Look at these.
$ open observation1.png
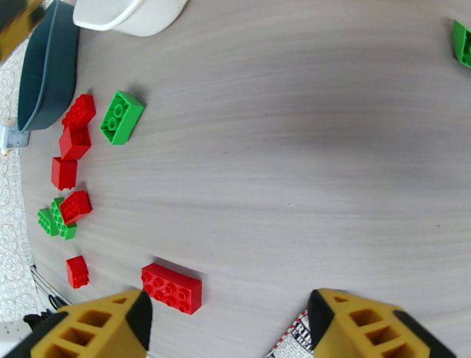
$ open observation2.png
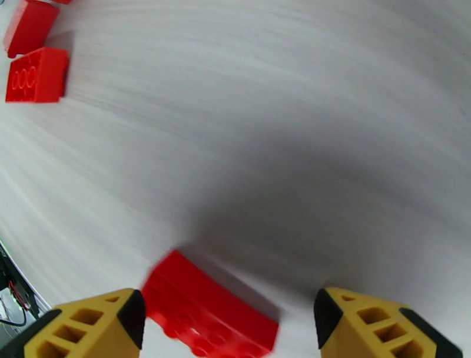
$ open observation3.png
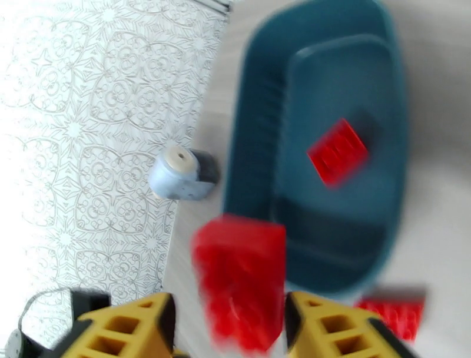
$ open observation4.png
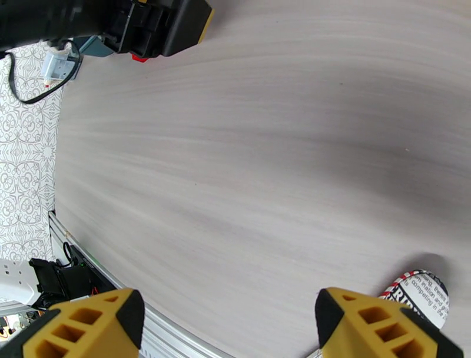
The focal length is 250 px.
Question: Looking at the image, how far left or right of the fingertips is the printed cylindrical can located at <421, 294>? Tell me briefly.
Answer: Roughly 4.6 inches to the right.

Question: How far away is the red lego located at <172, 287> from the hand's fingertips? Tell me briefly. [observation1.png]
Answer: Looks like 5.6 inches.

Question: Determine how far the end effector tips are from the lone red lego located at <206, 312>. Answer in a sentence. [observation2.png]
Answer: The fingertips are 0.6 inches from the lone red lego located at <206, 312>.

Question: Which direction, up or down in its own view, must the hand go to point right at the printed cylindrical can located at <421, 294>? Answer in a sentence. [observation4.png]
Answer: That's a move down.

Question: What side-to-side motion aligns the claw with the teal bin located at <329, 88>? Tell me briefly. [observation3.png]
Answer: About 3.7 inches to the right.

